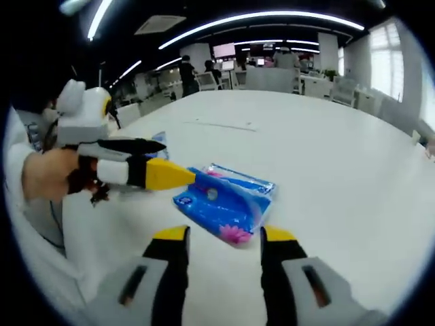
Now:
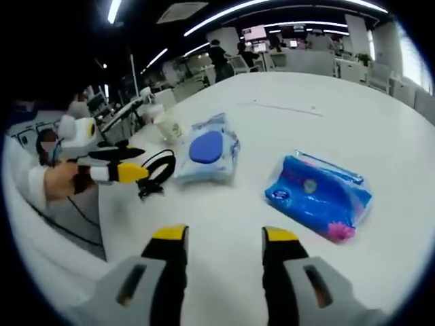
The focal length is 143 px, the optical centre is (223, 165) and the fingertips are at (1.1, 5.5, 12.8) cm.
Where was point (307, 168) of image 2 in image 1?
[209, 178]
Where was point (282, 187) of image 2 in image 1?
[189, 194]
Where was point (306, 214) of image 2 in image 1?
[203, 217]
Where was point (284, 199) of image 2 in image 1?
[186, 204]
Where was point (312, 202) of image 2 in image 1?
[211, 208]
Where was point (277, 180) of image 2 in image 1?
[186, 188]
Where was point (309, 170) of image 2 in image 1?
[211, 181]
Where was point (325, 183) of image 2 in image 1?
[225, 191]
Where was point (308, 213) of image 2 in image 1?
[203, 216]
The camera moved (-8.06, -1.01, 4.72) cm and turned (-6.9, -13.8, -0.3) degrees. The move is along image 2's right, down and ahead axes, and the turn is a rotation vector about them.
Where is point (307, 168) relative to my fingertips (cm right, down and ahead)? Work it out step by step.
Match in image 1: (209, 178)
Lens distortion: too large to triangulate
Depth by eye: about 16.6 cm
Right of the camera: about 11.1 cm
Down from the camera: about 0.4 cm
From the fingertips = (right, down, depth) - fingertips = (11.1, 0.4, 16.6) - (1.1, 5.5, 12.8) = (10.0, -5.1, 3.8) cm
Between the fingers? no
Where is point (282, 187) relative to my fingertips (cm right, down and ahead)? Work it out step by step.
Match in image 1: (189, 194)
Lens distortion: too large to triangulate
Depth by eye: about 17.8 cm
Right of the camera: about 7.8 cm
Down from the camera: about 3.0 cm
From the fingertips = (right, down, depth) - fingertips = (7.8, 3.0, 17.8) - (1.1, 5.5, 12.8) = (6.7, -2.5, 5.0) cm
Between the fingers? no
